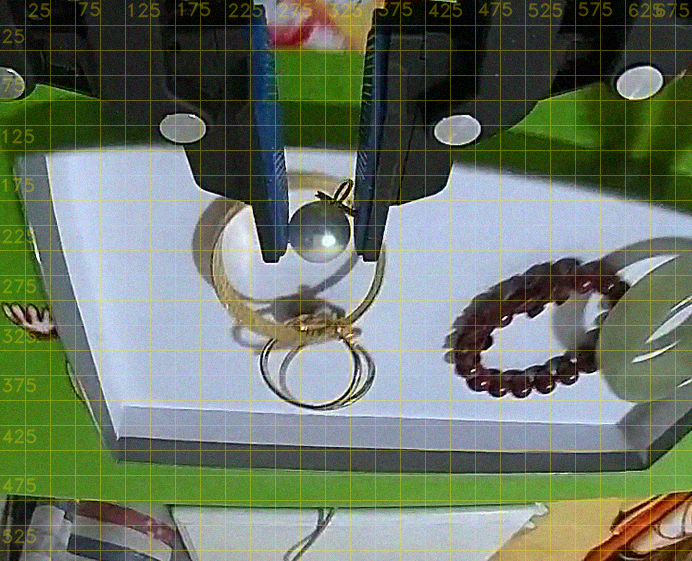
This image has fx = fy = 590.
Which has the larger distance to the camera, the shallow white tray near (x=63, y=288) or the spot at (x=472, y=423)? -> the spot at (x=472, y=423)
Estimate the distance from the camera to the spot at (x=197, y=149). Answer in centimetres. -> 8.6 cm
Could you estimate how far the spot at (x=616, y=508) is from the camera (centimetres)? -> 82.6 cm
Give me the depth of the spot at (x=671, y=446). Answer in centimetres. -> 27.3 cm
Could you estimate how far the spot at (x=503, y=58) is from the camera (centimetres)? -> 6.4 cm
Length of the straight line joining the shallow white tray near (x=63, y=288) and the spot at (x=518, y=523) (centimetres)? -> 80.4 cm
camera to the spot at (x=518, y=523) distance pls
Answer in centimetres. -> 80.5 cm
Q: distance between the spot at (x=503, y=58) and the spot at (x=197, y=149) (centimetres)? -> 4.6 cm
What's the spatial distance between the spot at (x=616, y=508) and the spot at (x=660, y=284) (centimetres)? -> 78.8 cm
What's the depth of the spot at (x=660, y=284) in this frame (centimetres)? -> 20.1 cm
